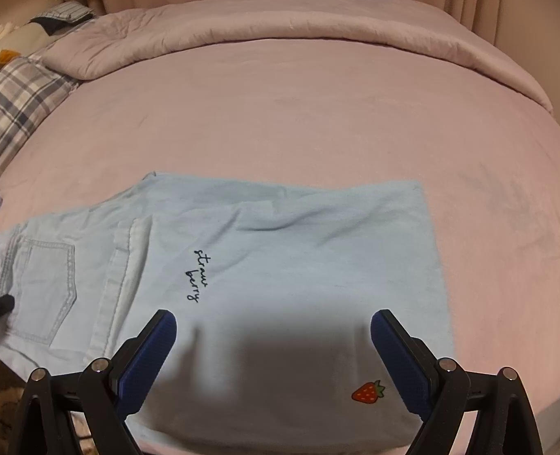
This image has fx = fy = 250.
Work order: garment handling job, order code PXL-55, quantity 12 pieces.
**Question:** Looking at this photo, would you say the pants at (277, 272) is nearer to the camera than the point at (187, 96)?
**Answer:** Yes.

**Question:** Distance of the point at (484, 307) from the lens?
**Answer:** 13 centimeters.

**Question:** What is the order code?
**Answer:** The order code is PXL-55.

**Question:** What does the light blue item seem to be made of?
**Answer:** It seems to be made of fabric, with a denim-like look near the pocket.

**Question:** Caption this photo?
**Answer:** A gripper reaches toward light blue clothing laid on a pink surface.

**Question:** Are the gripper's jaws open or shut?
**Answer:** Wide open

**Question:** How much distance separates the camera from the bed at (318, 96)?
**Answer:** 30 centimeters.

